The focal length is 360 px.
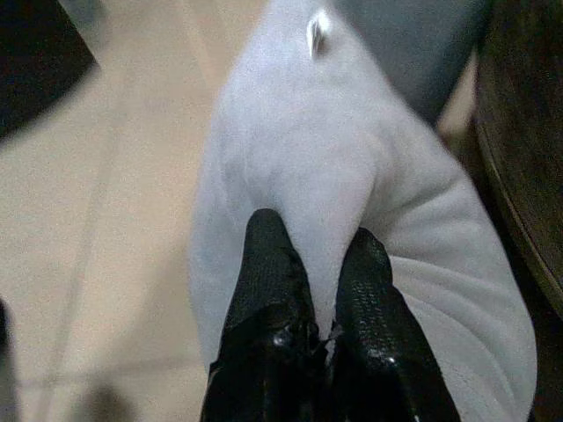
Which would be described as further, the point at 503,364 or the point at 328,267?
the point at 503,364

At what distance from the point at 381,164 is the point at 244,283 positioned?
53mm

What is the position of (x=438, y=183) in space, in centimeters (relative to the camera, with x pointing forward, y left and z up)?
(12.6, -5.4, 0.9)

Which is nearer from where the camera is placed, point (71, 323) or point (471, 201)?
point (471, 201)

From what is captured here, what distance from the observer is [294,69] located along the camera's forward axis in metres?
0.147

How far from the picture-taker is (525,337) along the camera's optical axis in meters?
0.117

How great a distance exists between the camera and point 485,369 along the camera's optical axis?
10.4 cm

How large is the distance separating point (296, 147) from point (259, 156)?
0.019 metres

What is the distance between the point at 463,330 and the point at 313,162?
0.071 m

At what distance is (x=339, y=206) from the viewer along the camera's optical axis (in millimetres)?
73

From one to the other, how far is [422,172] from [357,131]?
32 mm

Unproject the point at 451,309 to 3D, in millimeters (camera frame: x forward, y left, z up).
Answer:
(112, -52, -32)

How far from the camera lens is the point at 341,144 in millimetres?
94

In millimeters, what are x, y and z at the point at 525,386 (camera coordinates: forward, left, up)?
(111, -74, -55)

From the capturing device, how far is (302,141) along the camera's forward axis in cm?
9.9

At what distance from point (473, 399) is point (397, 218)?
53mm

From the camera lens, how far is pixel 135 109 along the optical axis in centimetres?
83.8

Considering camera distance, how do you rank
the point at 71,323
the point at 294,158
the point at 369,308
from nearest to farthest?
the point at 369,308 → the point at 294,158 → the point at 71,323

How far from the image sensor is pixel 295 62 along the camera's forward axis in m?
0.150

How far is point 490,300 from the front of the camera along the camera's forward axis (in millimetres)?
119

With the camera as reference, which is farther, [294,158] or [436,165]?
[436,165]

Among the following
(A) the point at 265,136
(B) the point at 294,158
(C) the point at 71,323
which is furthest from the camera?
(C) the point at 71,323

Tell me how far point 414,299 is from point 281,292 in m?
0.064
